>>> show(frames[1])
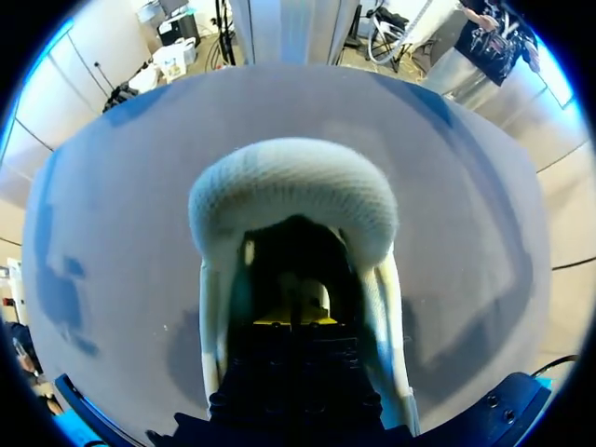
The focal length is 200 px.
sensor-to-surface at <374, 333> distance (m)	0.06
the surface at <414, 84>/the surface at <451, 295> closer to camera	surface at <451, 295>
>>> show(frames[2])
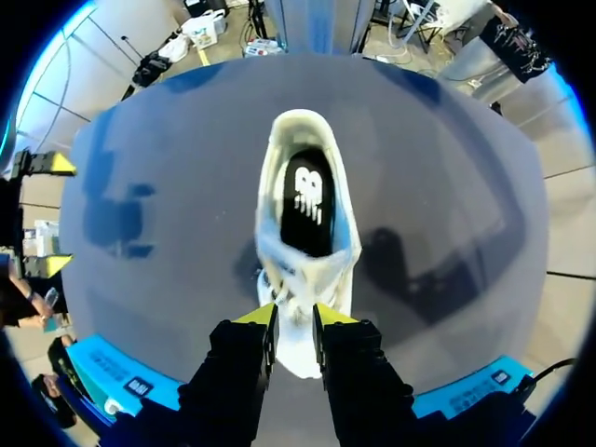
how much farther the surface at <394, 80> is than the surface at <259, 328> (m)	0.16
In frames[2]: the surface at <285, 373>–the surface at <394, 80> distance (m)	0.52
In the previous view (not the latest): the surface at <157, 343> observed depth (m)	0.12
